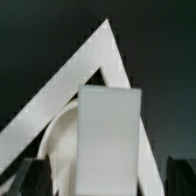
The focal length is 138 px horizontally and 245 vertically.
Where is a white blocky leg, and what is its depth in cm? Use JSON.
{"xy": [108, 140], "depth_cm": 7.8}
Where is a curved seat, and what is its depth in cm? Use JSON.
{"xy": [59, 144], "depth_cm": 16.5}
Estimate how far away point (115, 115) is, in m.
0.077
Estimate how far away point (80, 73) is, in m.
0.144
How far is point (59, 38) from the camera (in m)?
0.169
